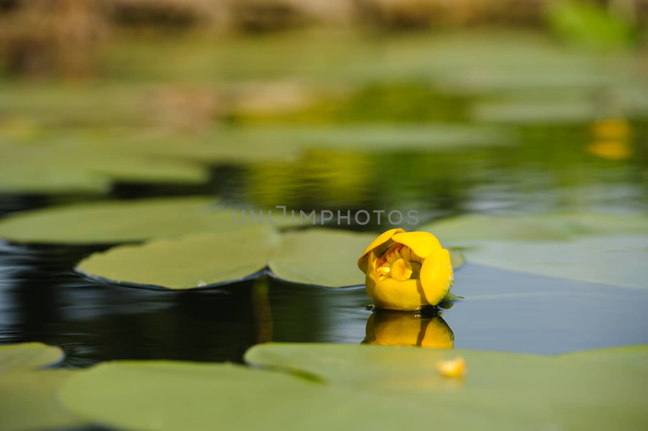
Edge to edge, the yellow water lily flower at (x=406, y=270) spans 5 cm.
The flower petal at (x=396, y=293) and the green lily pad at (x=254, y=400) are 13 cm apart.
